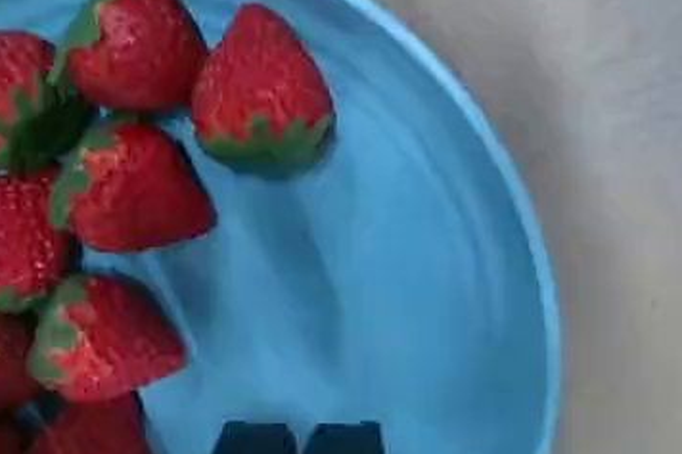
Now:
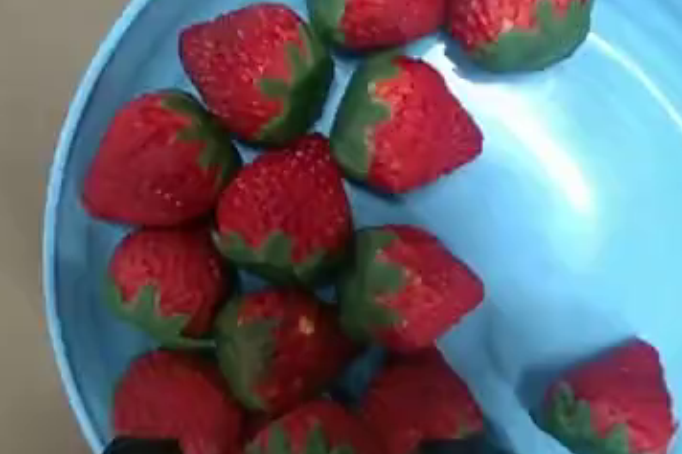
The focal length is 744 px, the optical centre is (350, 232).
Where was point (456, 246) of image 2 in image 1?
[178, 310]
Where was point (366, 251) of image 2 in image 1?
[55, 301]
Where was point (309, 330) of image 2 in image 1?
out of view
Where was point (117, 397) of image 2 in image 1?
out of view
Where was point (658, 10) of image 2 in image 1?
[412, 145]
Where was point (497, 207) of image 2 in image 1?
[223, 286]
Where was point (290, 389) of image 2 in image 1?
out of view
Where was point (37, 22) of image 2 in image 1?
out of view
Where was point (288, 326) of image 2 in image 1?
out of view
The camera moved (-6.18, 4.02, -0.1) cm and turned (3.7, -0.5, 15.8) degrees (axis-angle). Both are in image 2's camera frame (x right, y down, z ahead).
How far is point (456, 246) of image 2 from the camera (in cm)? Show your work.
Match in image 1: (178, 310)
Lens distortion: small
Corrected for the turn = (178, 310) rotated by (-3.7, 0.5, -15.8) degrees = (218, 402)
Parallax in x = 218 - 456 = -238 px
Pixels from centre = 218 - 350 = -132 px
Depth = (focal length * move right - pixels from centre * move ahead) / parallax = (744 * (-6.18) - (-132) * (-0.1)) / (-238) = (-4597.92 - 13.2) / (-238) = -4611.12 / (-238) = 19.4 cm
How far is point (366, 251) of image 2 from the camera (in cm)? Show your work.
Match in image 1: (55, 301)
Lens distortion: small
Corrected for the turn = (55, 301) rotated by (-3.7, 0.5, -15.8) degrees = (96, 427)
Parallax in x = 96 - 366 = -270 px
Pixels from centre = 96 - 350 = -254 px
Depth = (focal length * move right - pixels from centre * move ahead) / parallax = (744 * (-6.18) - (-254) * (-0.1)) / (-270) = (-4597.92 - 25.4) / (-270) = -4623.32 / (-270) = 17.1 cm
